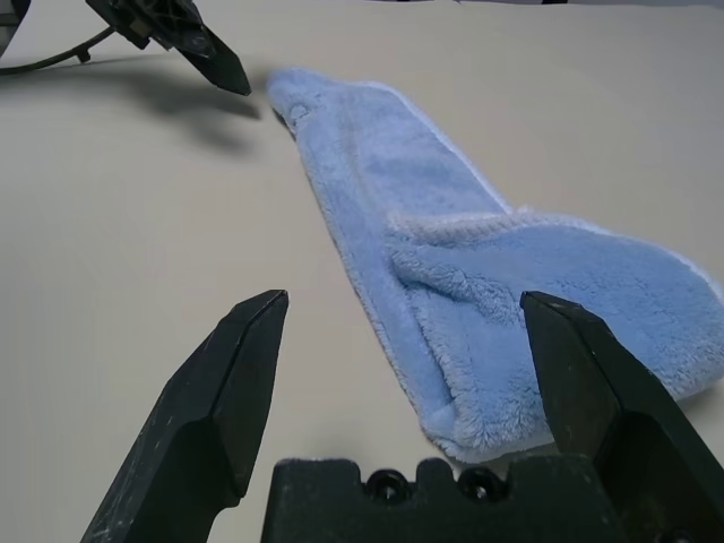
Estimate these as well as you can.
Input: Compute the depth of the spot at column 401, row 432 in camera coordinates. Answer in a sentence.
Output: The spot at column 401, row 432 lies at roughly 0.175 m from the camera.
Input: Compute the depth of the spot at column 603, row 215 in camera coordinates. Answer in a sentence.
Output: The spot at column 603, row 215 lies at roughly 0.312 m from the camera.
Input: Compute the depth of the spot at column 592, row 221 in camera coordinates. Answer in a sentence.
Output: The spot at column 592, row 221 lies at roughly 0.305 m from the camera.
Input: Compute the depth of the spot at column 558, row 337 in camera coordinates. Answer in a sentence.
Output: The spot at column 558, row 337 lies at roughly 0.101 m from the camera.
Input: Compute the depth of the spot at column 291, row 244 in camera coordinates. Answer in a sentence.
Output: The spot at column 291, row 244 lies at roughly 0.244 m from the camera.
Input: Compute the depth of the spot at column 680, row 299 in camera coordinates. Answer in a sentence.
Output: The spot at column 680, row 299 lies at roughly 0.194 m from the camera.
